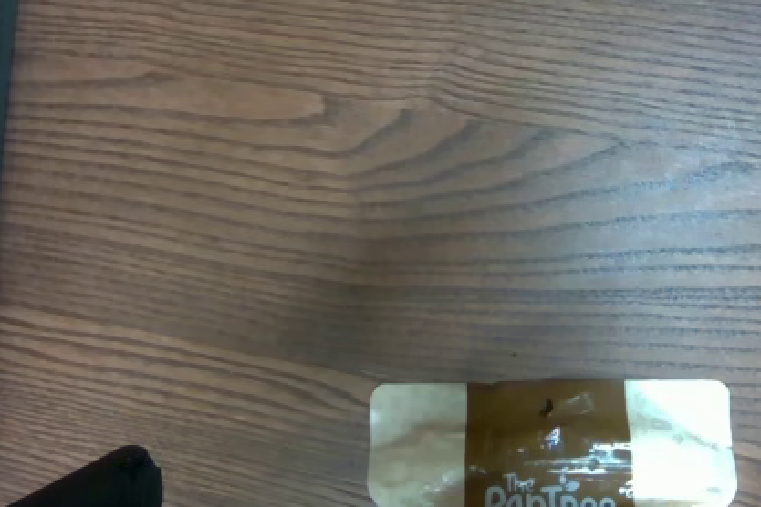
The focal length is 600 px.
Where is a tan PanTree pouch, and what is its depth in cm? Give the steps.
Position in the image: (586, 455)
Opposite edges: (369, 488), (734, 488)
Size in the image = 734 - 369 = 365 px
Actual size: about 15.5 cm
Distance from the camera = focal length * actual size / size in the image = 600 * 15.5 / 365 = 25.5 cm
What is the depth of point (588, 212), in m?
0.257
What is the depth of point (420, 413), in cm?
26.6
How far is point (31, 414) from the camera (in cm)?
29.2
